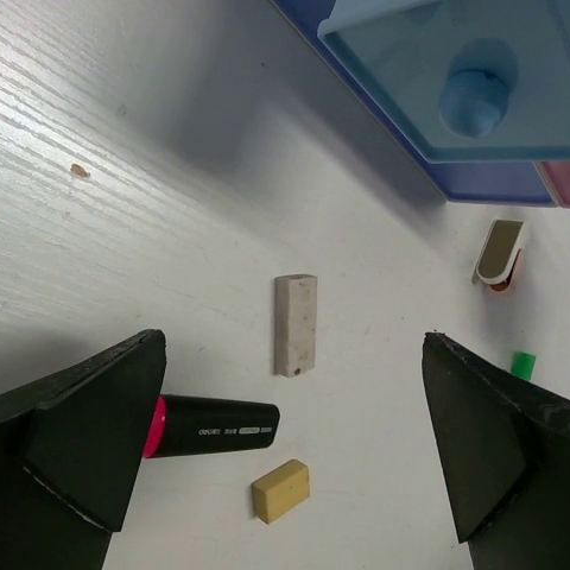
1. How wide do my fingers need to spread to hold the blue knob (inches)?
0.7 inches
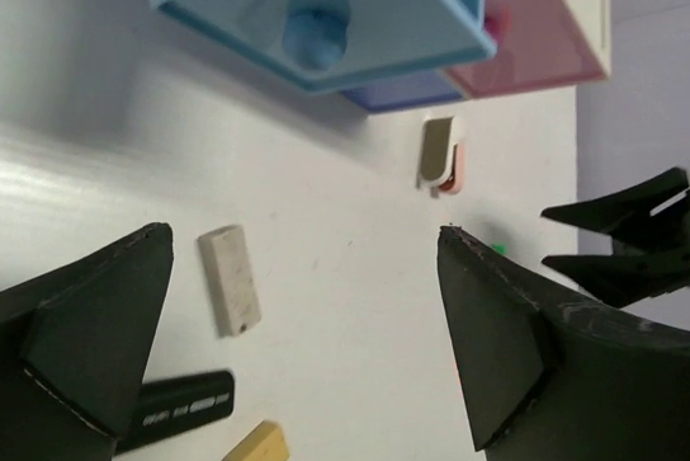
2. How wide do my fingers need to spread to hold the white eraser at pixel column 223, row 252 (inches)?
0.9 inches
